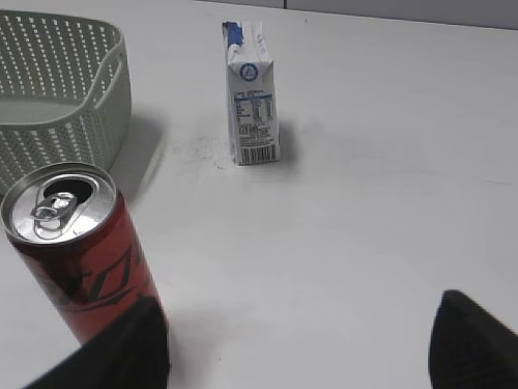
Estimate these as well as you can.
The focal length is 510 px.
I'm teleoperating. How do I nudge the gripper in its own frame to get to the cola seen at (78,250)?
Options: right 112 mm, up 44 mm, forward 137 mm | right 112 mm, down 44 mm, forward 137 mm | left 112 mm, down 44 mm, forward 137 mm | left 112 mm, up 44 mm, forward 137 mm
left 112 mm, down 44 mm, forward 137 mm
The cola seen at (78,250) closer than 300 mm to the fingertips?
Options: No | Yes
Yes
